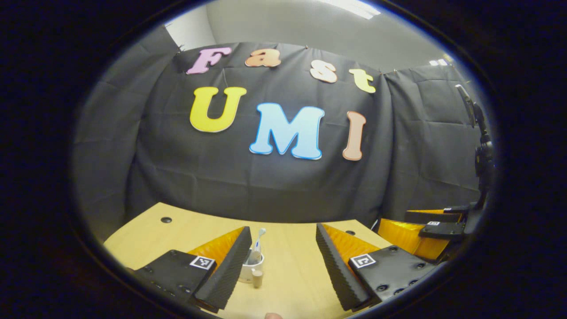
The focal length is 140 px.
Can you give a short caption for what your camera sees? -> Gripper over a table facing colourful letters
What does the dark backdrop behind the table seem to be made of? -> Black fabric
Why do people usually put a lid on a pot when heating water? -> To trap heat so it boils faster
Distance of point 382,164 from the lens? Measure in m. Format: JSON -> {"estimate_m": 0.852}
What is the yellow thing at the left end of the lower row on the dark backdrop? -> It is a large yellow letter U.
